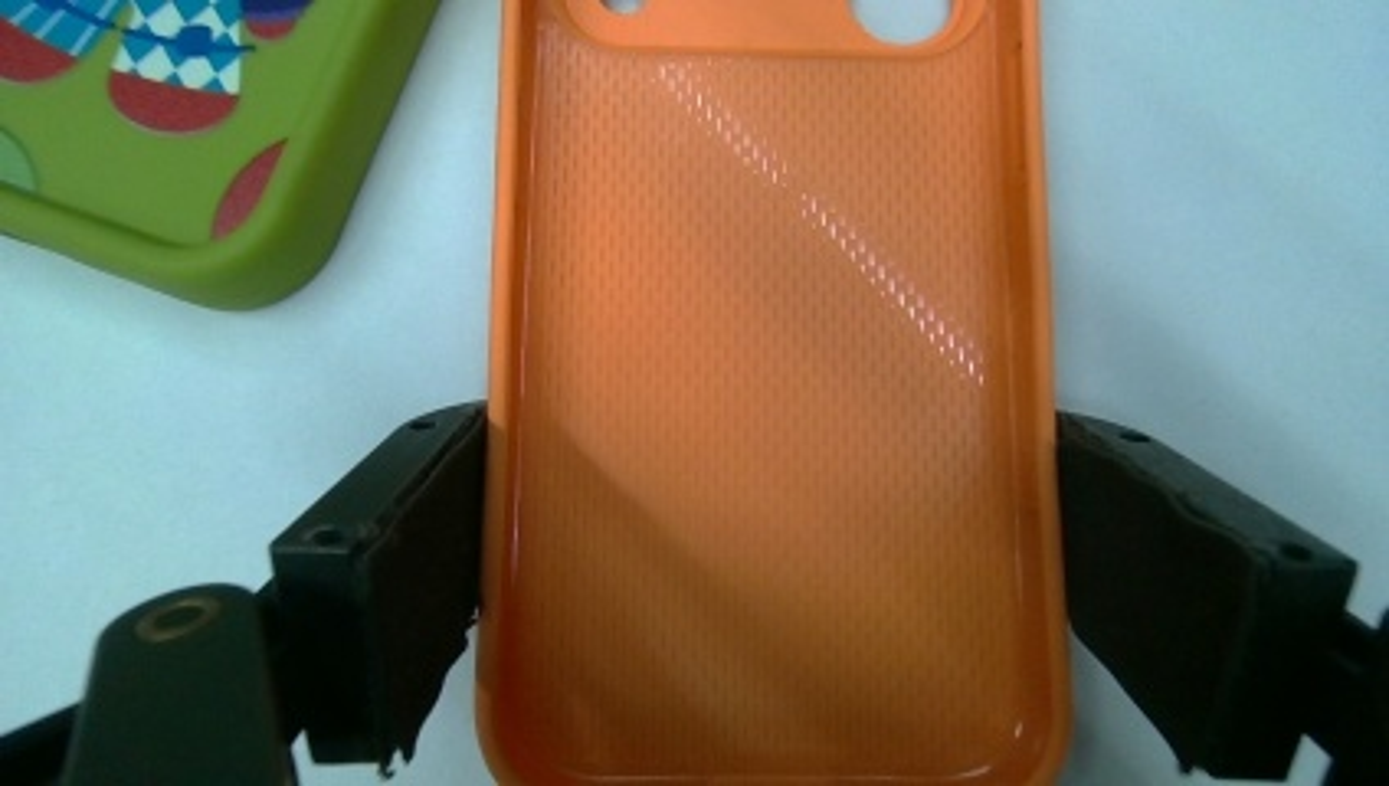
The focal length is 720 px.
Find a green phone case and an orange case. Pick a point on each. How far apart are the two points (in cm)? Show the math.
Green phone case: at (194, 109), depth ≈ 10.0 cm
Orange case: at (774, 610), depth ≈ 8.6 cm
Offset in the image plane ≈ 10.5 cm
Depth offset = 10.0 - 8.6 = 1.4 cm
Straight-line distance = sqrt(offset in the image plane^2 + depth offset^2) = sqrt(10.5^2 + 1.4^2) = 10.6 cm
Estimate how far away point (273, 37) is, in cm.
10.2
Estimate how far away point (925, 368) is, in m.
0.089
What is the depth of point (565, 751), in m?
0.084
